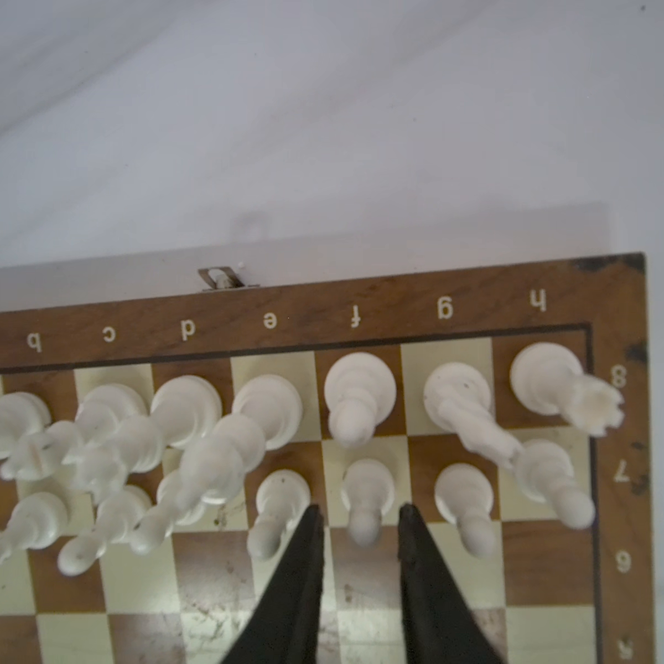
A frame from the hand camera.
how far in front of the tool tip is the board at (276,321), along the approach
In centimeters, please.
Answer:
Still 3.5 centimeters.
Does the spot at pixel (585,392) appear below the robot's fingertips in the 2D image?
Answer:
No.
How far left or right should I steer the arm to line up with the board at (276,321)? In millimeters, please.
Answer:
Probably 22 millimeters to the left.
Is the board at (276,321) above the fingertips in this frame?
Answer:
Yes.
